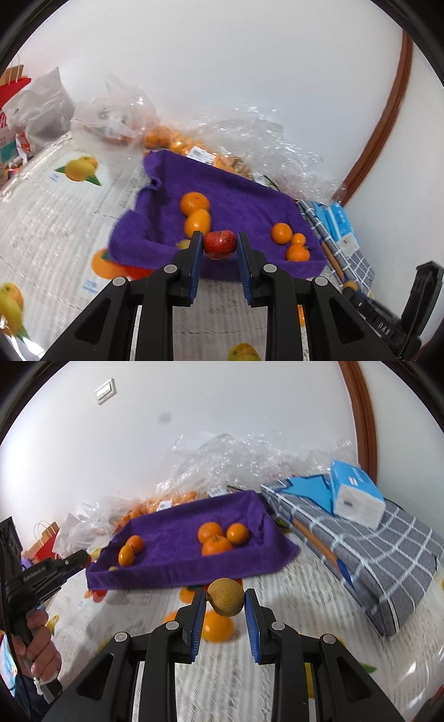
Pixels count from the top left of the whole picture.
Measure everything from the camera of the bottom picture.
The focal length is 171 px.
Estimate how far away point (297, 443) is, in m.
0.40
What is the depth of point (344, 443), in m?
0.36
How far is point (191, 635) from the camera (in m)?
0.07
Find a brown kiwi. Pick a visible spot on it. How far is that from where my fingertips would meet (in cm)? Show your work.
Where the fingertips would meet: at (226, 597), depth ≈ 12.9 cm
Brown kiwi: at (226, 600), depth ≈ 10.9 cm
Forward = object depth - fingertip depth = 10.9 - 12.9 = -2.0 cm
Right of the fingertips ≈ 0.0 cm
Down from the fingertips ≈ -0.3 cm
Total distance = sqrt(forward^2 + right^2 + down^2) = sqrt((-2.0)^2 + 0.0^2 + (-0.3)^2) = 2.0 cm
